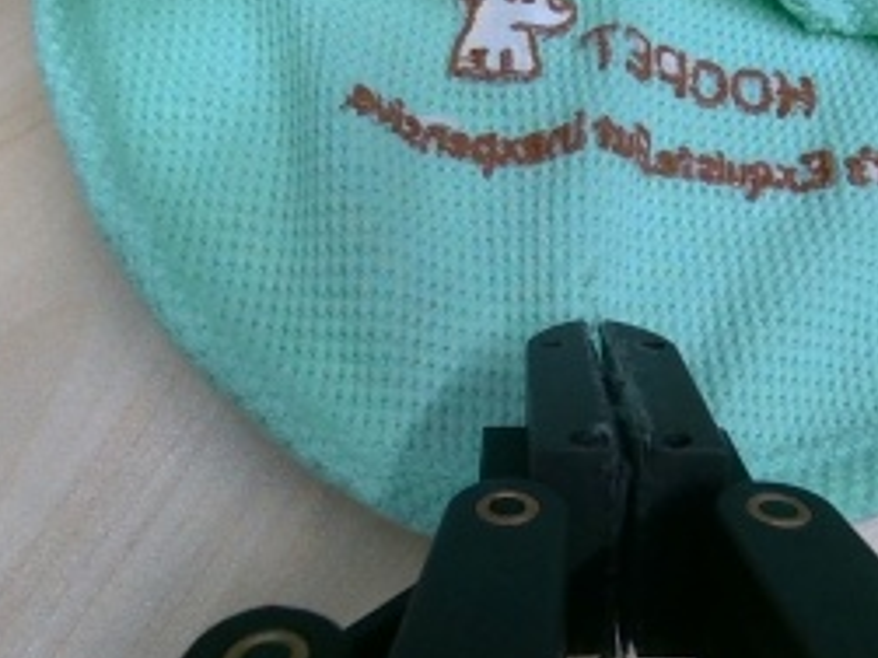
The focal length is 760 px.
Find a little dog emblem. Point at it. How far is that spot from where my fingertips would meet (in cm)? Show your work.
Where the fingertips would meet: pixel (593, 390), depth ≈ 11.4 cm
Little dog emblem: pixel (501, 19), depth ≈ 13.4 cm
Ahead = object depth - fingertip depth = 13.4 - 11.4 = 2.0 cm
Right of the fingertips ≈ -1.4 cm
Down from the fingertips ≈ -6.4 cm
Straight-line distance = sqrt(ahead^2 + right^2 + down^2) = sqrt(2.0^2 + (-1.4)^2 + (-6.4)^2) = 6.8 cm
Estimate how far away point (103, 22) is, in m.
0.118
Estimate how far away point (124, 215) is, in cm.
11.2
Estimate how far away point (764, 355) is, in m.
0.118
